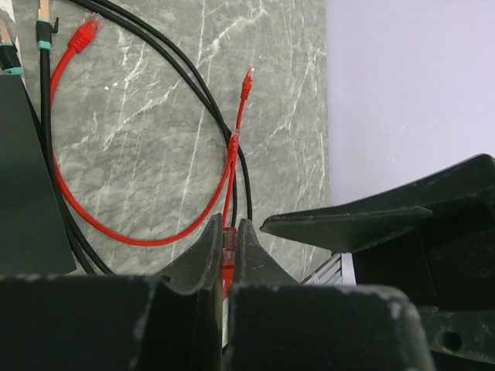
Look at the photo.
Estimate how far the red plug seen at column 83, row 38 sits to the left or right of the gripper tips.
Answer: Left 141 mm.
Does the TCP fall short of the red plug seen at column 83, row 38 after 360 mm along its heading? Reply YES or NO.
Answer: NO.
